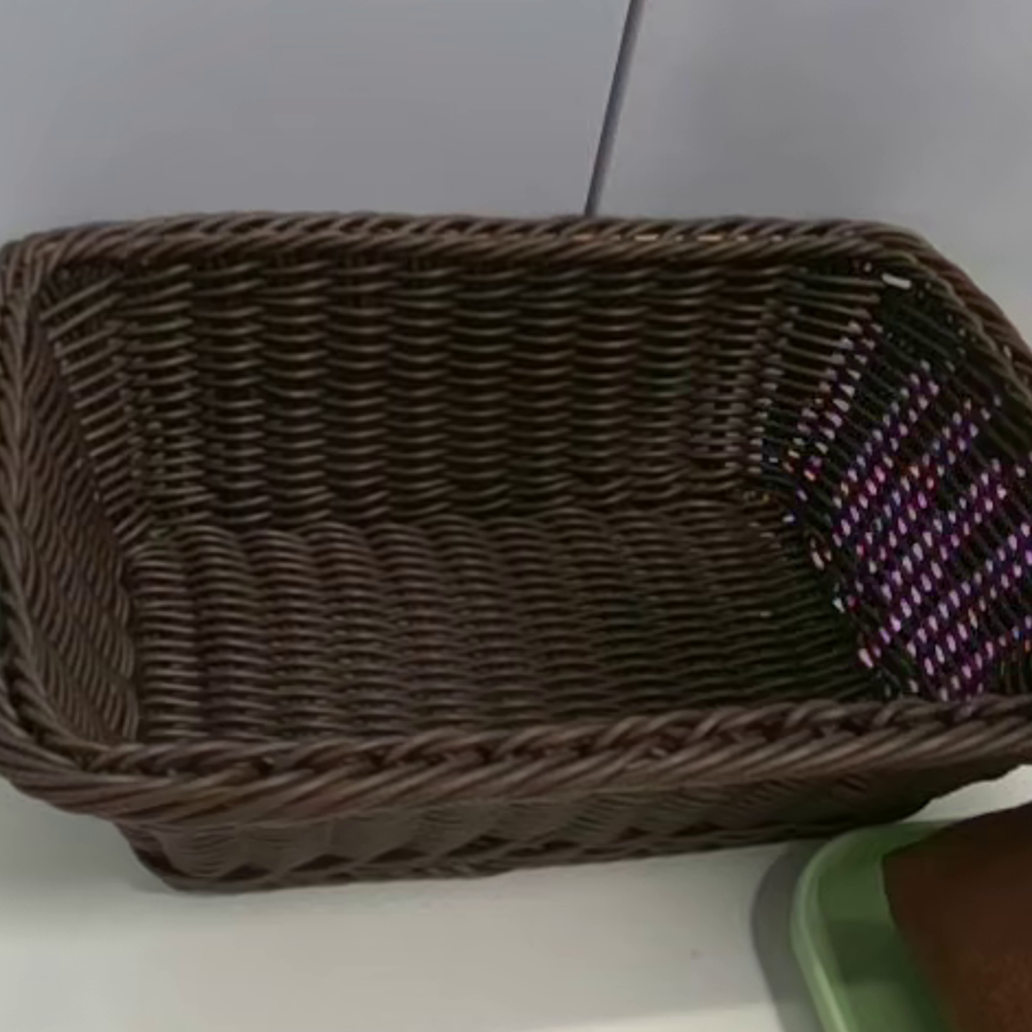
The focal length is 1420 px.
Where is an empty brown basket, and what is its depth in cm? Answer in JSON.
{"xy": [522, 752], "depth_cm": 30.8}
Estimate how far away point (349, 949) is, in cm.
37.6
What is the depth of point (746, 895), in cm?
39.8
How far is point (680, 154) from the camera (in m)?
0.424
